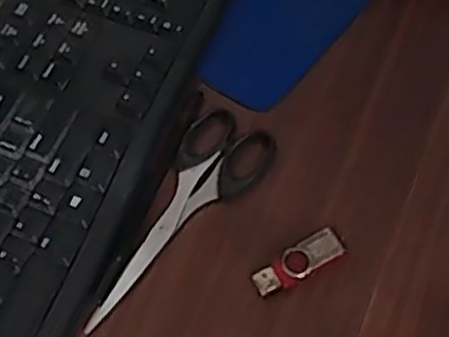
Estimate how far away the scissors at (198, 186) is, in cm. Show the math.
Opposite edges: (87, 322), (276, 152)
Actual span across the view ≈ 15.0 cm
Span in pixels = √((276 − 87)² + (322 − 152)²) = 254 px
Focal length ≈ 720 px
Depth = focal length × actual span ÷ span in pixels = 720 × 15.0 ÷ 254 = 42.5 cm
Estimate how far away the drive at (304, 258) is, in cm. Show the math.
Opposite edges: (256, 289), (339, 237)
Actual span across the view ≈ 5.4 cm
Span in pixels = √((339 − 256)² + (289 − 237)²) = 98 px
Depth = focal length × actual span ÷ span in pixels = 720 × 5.4 ÷ 98 = 39.7 cm
